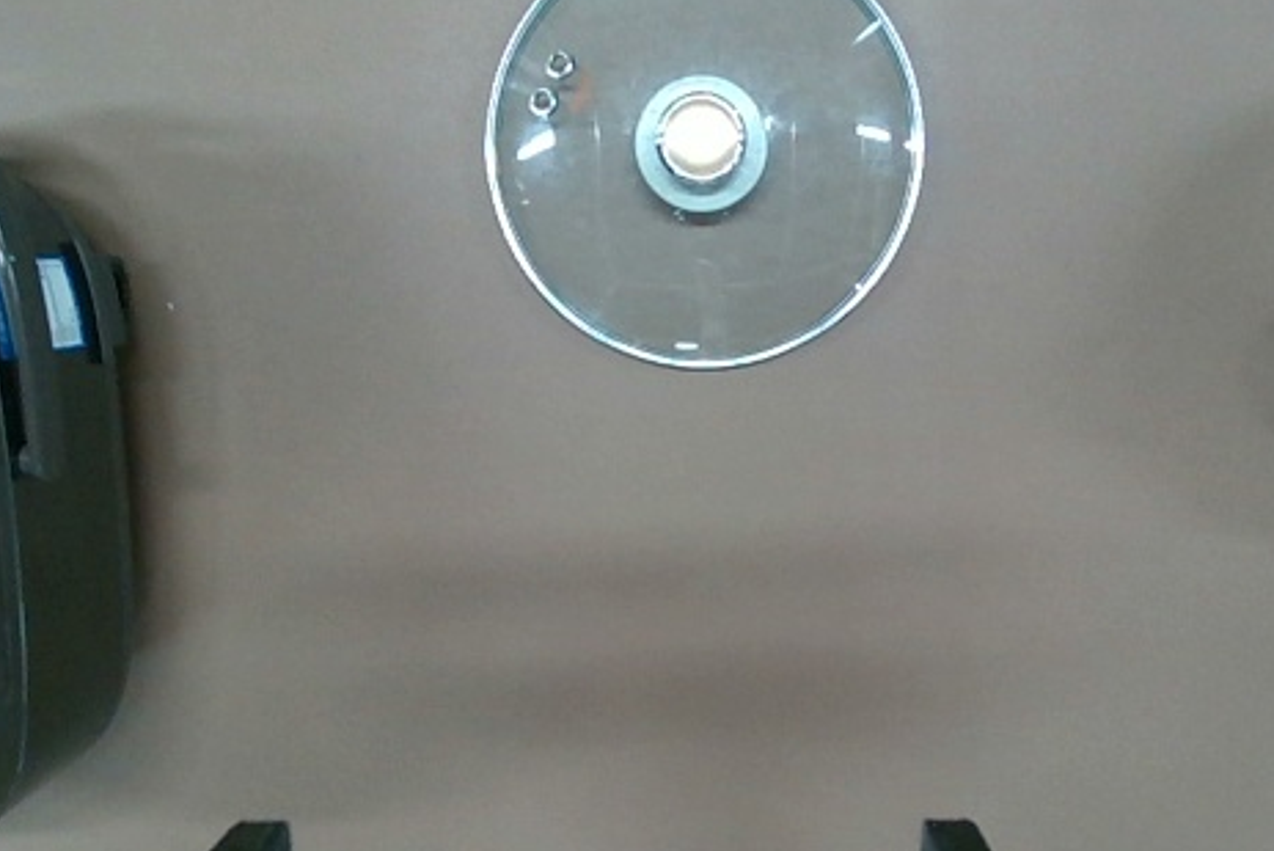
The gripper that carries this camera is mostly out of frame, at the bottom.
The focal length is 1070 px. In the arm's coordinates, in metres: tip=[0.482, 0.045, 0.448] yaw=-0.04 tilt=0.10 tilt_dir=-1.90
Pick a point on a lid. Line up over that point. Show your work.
Lid: pixel (708, 133)
Going straight down, the gripper lands at: (682, 404)
Error right in the image: about 0.017 m
Error up in the image: about 0.147 m
Image right, in the arm's axes = (cos(yaw), sin(yaw)) = (cos(-0.04), sin(-0.04)) = (0.999, -0.040)
Image up, in the arm's axes = (-sin(yaw), cos(yaw)) = (0.040, 0.999)
Move = error right * image right + error up * image up = 0.017 * (0.999, -0.040) + 0.147 * (0.040, 0.999) = (0.023, 0.146) m
New position = tip + move = (0.482, 0.045) + (0.023, 0.146) = (0.505, 0.191) m
Length of the move = sqrt(0.023^2 + 0.146^2) = 0.148 m
Lined up before the move (within 0.02 m)? 0.148 >= 0.02, so no
